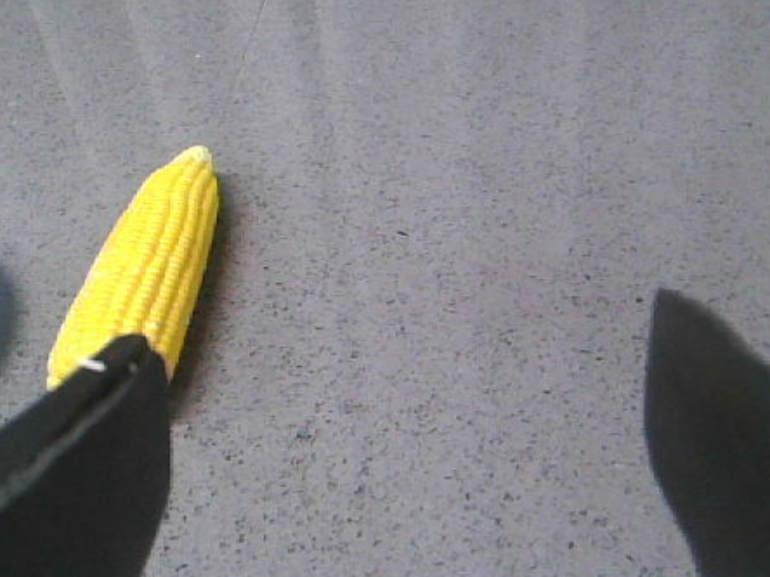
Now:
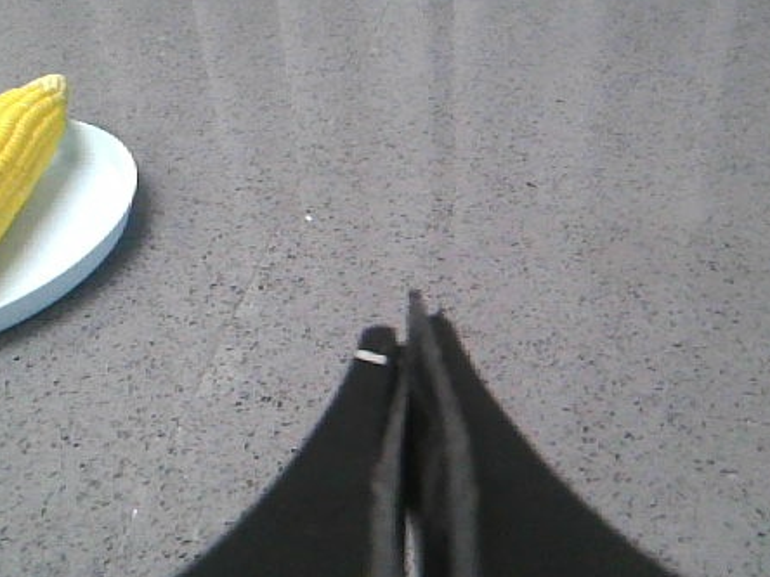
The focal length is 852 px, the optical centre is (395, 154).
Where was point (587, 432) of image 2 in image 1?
[469, 499]
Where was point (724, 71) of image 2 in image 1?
[576, 87]
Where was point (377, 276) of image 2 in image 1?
[256, 356]
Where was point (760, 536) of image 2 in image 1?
out of view
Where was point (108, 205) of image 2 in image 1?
out of view
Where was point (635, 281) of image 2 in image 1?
[506, 327]
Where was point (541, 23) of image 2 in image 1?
[403, 49]
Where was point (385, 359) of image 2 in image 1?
on the gripper
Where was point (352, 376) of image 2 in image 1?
on the gripper
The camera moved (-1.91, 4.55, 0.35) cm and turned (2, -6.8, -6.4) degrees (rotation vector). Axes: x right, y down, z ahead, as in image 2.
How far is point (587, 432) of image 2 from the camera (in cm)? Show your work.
In image 1: (469, 499)
Lens distortion: small
With the camera's turn undone = (469, 499) rotated by (-2, 6.8, 6.4) degrees = (532, 552)
Shift in y = 552 − 432 = 120 px
Pixels from centre = 552 − 154 = 398 px
Depth = (focal length × move down − pixels from centre × move ahead) ÷ shift = (852 × 4.55 − 398 × 0.35) ÷ 120 = (3876.6 − 139.3) ÷ 120 = 3737.3 ÷ 120 = 31.1 cm
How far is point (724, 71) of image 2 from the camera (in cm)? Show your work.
In image 1: (576, 87)
Lens distortion: small
With the camera's turn undone = (576, 87) rotated by (-2, 6.8, 6.4) degrees = (689, 142)
Shift in y = 142 − 71 = 71 px
Pixels from centre = 142 − 154 = -12 px
Depth = (focal length × move down − pixels from centre × move ahead) ÷ shift = (852 × 4.55 − (-12) × 0.35) ÷ 71 = (3876.6 − (-4.2)) ÷ 71 = 3880.8 ÷ 71 = 54.7 cm
